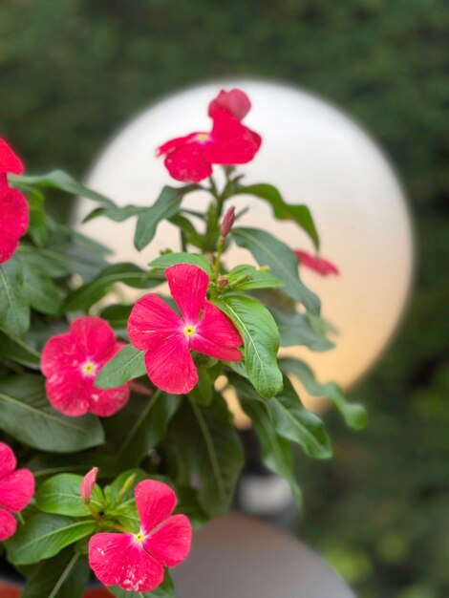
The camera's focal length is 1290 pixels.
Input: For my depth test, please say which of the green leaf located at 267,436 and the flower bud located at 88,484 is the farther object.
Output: green leaf
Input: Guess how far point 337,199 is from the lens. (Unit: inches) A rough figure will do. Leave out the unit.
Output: 28
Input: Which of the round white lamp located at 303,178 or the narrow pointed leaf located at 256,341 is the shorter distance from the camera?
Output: narrow pointed leaf
